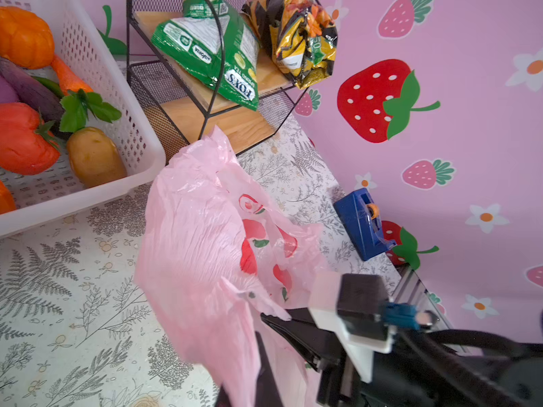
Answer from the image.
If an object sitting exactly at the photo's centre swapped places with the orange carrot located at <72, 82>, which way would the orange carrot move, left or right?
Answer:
right
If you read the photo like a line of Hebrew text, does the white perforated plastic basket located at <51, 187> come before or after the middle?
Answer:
after
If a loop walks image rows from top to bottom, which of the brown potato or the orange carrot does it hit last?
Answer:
the brown potato
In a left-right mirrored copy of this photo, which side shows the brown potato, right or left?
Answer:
right
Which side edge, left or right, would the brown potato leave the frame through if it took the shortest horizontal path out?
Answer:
left
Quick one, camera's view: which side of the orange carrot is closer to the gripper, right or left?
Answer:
right
